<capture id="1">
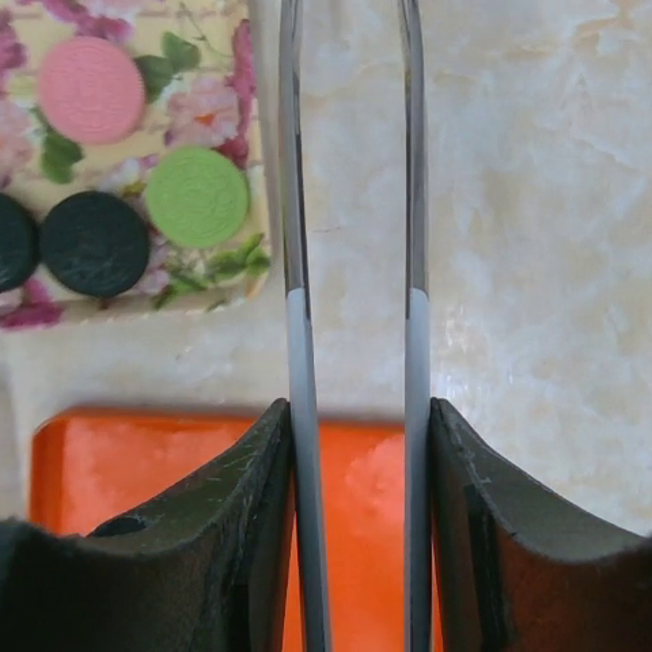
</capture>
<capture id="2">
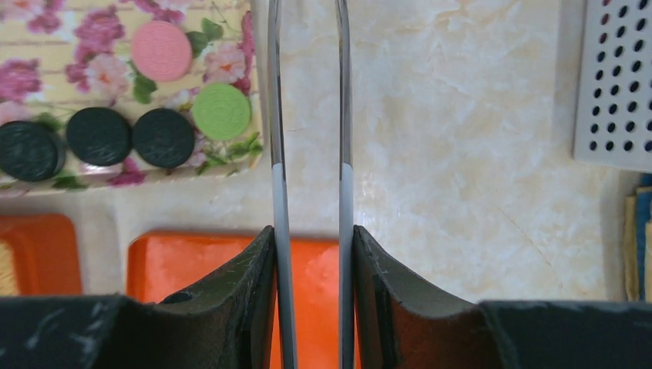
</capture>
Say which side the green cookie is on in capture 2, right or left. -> left
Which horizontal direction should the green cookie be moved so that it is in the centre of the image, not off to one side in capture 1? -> right
